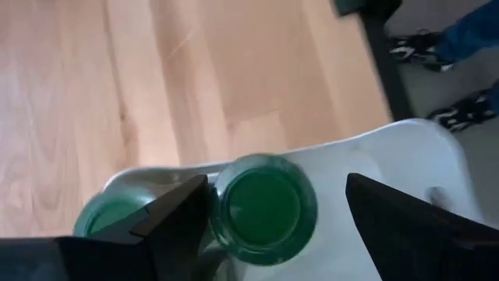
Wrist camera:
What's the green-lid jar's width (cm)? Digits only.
4.2

